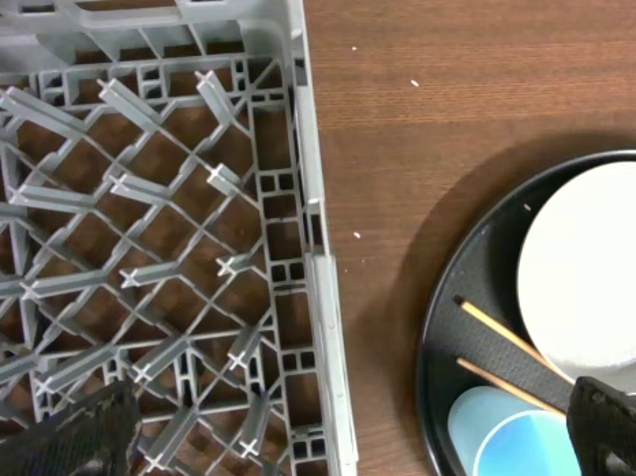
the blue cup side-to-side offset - 4.5 in to the right
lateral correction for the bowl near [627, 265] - Right
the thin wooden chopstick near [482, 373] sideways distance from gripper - 4.0 in to the right
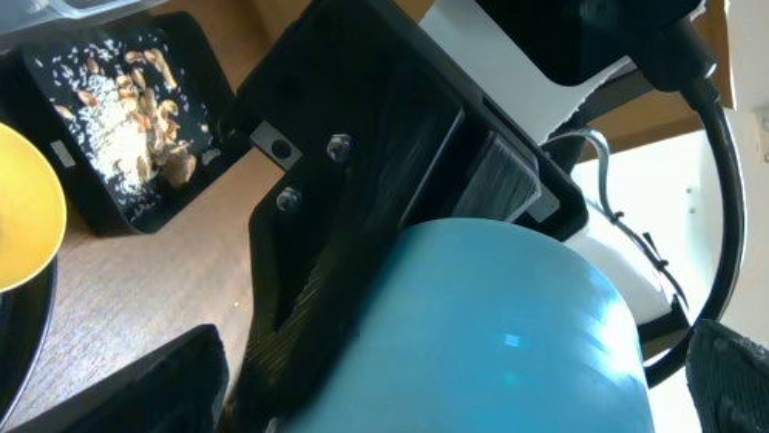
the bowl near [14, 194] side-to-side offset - 12.6 in to the left
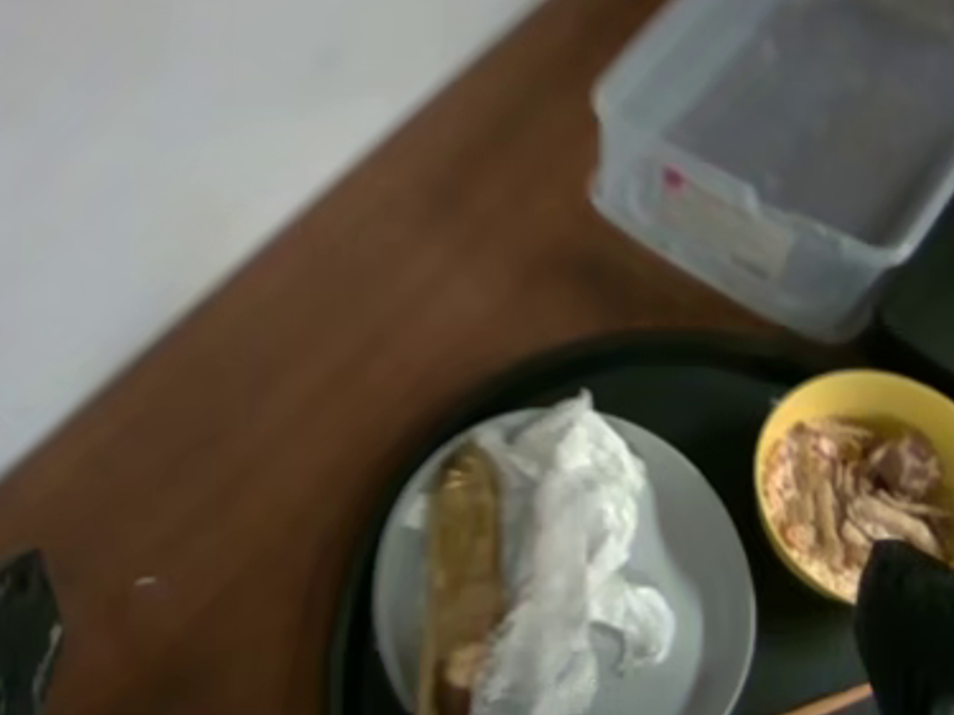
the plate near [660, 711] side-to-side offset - 3.7 in to the right
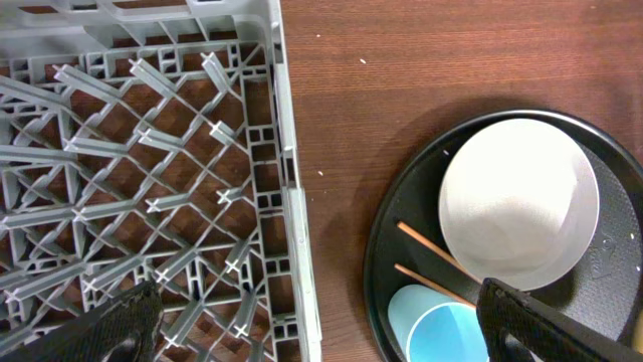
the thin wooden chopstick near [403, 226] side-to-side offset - 3.4 in to the right
